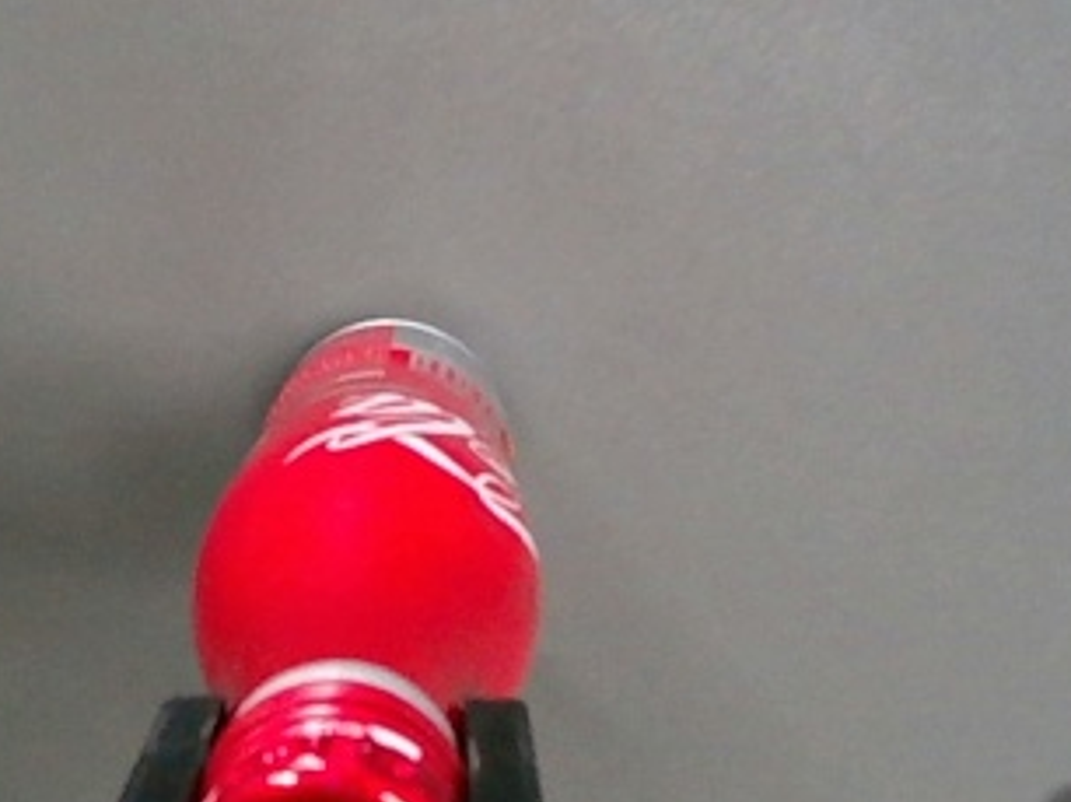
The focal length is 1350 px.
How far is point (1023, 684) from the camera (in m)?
0.33
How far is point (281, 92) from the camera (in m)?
0.30
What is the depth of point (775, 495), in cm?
32.2
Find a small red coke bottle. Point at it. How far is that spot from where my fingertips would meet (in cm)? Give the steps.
Where the fingertips would meet: at (327, 774), depth: about 15.5 cm
Small red coke bottle: at (369, 551), depth: about 16.8 cm
Forward = object depth - fingertip depth = 16.8 - 15.5 = 1.3 cm
Right of the fingertips: about 0.4 cm
Down from the fingertips: about -2.3 cm
Distance = sqrt(forward^2 + right^2 + down^2) = sqrt(1.3^2 + 0.4^2 + (-2.3)^2) = 2.7 cm
